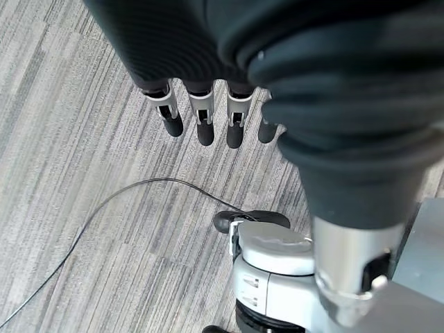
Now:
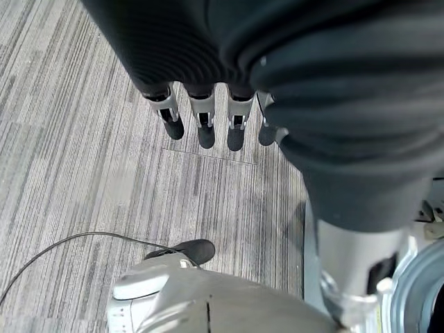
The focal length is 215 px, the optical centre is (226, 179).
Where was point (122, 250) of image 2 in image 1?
[197, 201]
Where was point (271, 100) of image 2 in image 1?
on the gripper
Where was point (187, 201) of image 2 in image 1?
[271, 168]
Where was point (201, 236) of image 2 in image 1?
[277, 210]
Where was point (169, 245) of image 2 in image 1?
[242, 209]
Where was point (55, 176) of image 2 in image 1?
[149, 113]
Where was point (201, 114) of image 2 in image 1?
on the gripper
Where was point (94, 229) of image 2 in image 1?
[176, 174]
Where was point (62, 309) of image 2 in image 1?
[138, 239]
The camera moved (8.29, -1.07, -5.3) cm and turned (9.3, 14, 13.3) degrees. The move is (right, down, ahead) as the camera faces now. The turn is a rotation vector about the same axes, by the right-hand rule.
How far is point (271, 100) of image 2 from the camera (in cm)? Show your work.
Same point in image 1: it moves with the camera, so can't triangulate
Depth: about 6.4 cm
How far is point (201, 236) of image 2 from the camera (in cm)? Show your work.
Same point in image 1: (277, 210)
Lens distortion: small
With the camera's turn undone = (277, 210) rotated by (-9.3, -14, -13.3) degrees = (234, 238)
Shift in x = 234 - 201 = 33 px
Pixels from centre = 234 - 226 = 8 px
Depth = (focal length * move right - pixels from centre * move ahead) / shift = (215 * 8.29 - 8 * (-5.3)) / 33 = (1782.35 - (-42.4)) / 33 = 1824.75 / 33 = 55.3 cm
